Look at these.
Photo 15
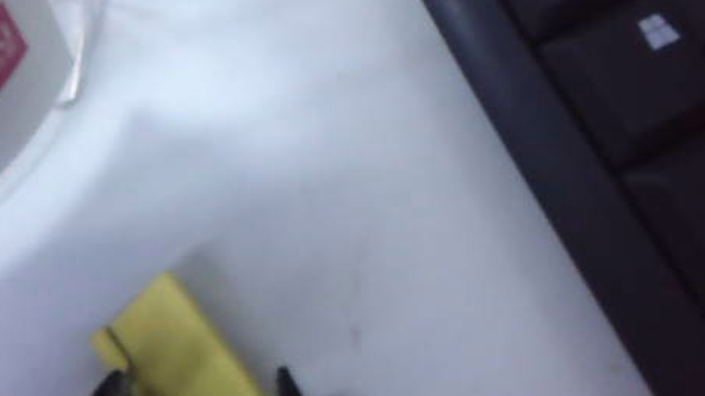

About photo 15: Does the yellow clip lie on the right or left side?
Left
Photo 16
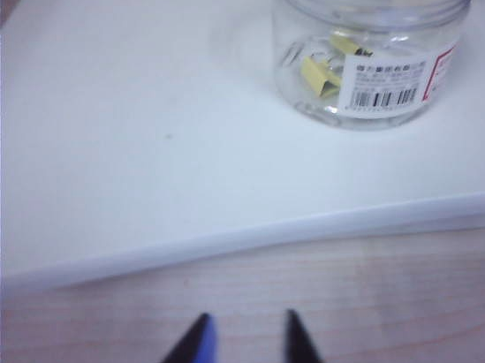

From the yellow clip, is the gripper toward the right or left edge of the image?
Left
